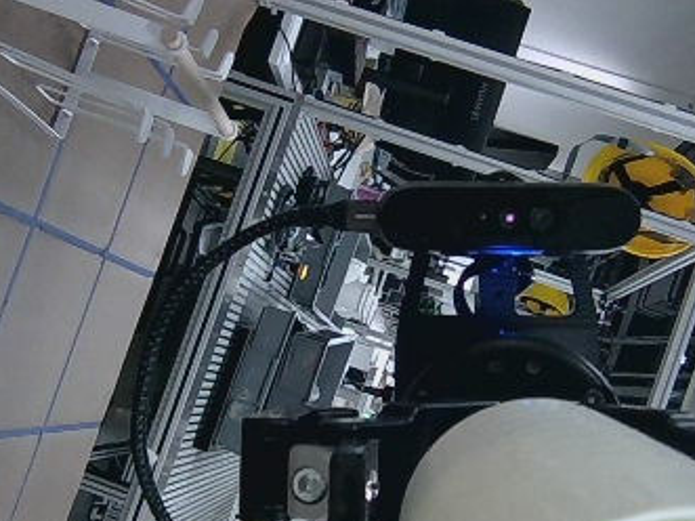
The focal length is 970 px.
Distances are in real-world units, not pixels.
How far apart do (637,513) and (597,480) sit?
0.056 feet

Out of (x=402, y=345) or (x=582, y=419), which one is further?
(x=402, y=345)

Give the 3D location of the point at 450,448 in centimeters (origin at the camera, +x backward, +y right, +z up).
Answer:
(-19.9, 2.1, -3.9)

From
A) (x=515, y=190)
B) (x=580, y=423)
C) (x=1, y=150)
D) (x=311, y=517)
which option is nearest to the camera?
(x=580, y=423)

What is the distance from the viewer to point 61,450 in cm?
131.8

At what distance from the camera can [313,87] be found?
2207mm

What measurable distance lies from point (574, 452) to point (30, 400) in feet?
3.549

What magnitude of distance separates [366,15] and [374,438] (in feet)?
4.267

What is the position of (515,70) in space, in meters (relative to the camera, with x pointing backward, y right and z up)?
(-1.462, 0.246, 0.276)

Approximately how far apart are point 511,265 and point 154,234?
1.138 meters

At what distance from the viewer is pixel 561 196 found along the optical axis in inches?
12.77

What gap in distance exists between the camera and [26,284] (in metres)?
1.044

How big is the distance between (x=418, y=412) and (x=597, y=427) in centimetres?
6.9

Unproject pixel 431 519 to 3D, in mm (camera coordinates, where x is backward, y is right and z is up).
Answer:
(-176, 16, -48)

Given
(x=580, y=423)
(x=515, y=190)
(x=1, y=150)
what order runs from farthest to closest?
1. (x=1, y=150)
2. (x=515, y=190)
3. (x=580, y=423)

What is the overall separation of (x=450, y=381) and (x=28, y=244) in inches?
31.96

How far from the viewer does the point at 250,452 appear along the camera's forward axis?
0.779 ft

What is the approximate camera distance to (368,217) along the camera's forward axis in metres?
0.338

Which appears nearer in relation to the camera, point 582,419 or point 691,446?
point 582,419

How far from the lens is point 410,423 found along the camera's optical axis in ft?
0.801

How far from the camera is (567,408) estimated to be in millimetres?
203

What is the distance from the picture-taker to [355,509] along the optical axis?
20.9 cm
